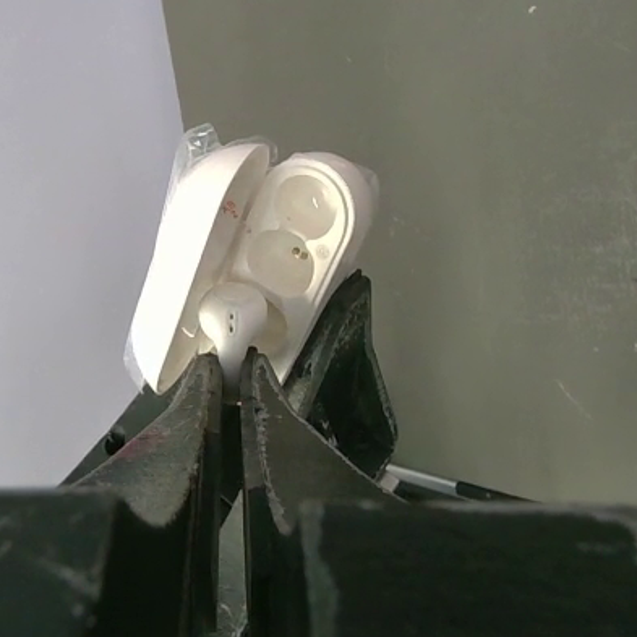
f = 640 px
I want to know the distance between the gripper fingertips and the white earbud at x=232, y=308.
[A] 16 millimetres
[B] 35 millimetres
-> [A]
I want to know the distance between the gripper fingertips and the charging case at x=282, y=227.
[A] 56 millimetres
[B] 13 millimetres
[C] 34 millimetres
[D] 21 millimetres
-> [C]
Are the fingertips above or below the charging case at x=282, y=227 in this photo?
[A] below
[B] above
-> [A]
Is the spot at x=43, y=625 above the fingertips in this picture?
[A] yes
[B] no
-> [B]
